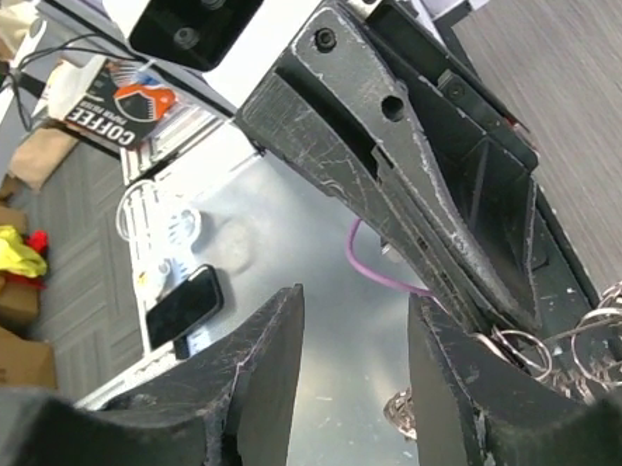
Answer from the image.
As seen in the photo, which lies farther from the camera: the spot at pixel <166, 38> or the spot at pixel <115, 65>? Answer: spot at pixel <115, 65>
As seen in the photo, which lies farther from the camera: the spot at pixel <318, 385> or the spot at pixel <152, 280>? Answer: spot at pixel <152, 280>
As seen in the photo, which lies farther from the camera: the spot at pixel <301, 455> or the spot at pixel <153, 160>? Answer: spot at pixel <153, 160>
